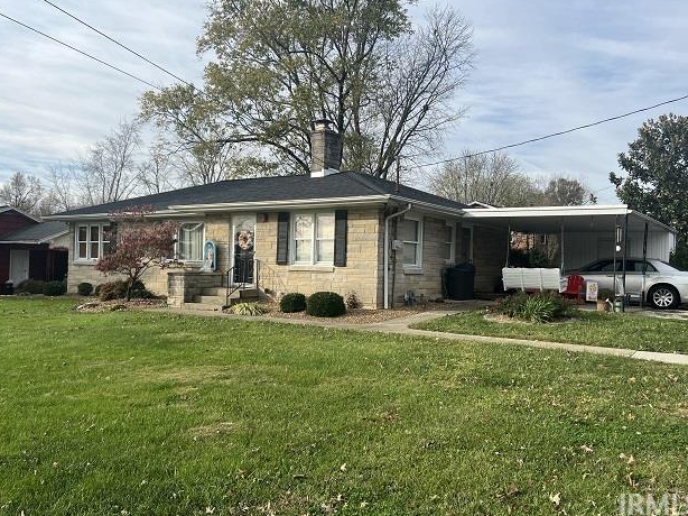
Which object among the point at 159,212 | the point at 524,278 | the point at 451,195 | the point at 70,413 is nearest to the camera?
the point at 70,413

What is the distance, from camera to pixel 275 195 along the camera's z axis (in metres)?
16.4

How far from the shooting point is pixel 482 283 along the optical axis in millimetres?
19846

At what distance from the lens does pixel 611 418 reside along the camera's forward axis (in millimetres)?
5200

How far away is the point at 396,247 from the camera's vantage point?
14.6 meters

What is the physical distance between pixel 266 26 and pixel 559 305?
883 inches

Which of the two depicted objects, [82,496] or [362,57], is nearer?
[82,496]

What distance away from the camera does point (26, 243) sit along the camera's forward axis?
25.8 metres

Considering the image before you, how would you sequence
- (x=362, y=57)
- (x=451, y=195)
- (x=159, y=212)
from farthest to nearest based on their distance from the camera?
1. (x=451, y=195)
2. (x=362, y=57)
3. (x=159, y=212)

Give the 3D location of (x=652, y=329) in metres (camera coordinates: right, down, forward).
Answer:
(5.92, 1.36, 10.75)

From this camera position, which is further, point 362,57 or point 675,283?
point 362,57

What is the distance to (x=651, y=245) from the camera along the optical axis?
20465 mm

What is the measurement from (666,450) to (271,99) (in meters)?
26.8

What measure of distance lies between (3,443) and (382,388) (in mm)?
3590

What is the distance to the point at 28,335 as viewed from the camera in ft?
33.6

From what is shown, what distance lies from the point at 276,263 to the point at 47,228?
58.1 ft

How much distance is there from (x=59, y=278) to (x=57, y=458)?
80.0 feet

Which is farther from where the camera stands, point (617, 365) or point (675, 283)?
point (675, 283)

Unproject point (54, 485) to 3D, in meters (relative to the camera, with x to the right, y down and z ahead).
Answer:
(-1.87, 1.47, 3.65)

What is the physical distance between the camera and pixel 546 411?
5426 mm

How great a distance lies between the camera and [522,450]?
4.34 m

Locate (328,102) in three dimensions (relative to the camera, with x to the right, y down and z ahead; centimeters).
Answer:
(-82, -843, 3057)

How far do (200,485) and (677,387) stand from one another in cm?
551
